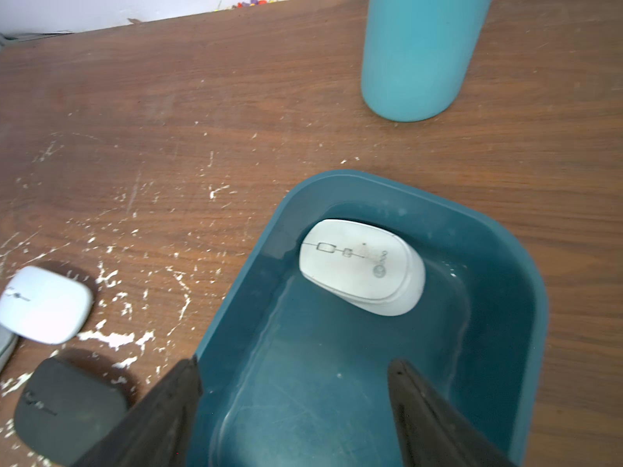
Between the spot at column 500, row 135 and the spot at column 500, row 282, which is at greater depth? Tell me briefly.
That would be the spot at column 500, row 135.
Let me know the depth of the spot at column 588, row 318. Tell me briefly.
It's 20.2cm away.
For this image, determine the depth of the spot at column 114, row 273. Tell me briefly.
Roughly 25.9cm.
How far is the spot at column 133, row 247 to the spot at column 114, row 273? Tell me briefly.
Straight line: 3.0cm.
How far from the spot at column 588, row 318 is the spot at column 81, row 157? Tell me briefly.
About 54.5cm, straight-line.
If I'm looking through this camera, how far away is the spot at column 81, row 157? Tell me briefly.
About 33.0cm from the camera.
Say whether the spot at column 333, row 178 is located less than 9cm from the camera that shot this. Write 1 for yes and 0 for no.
0
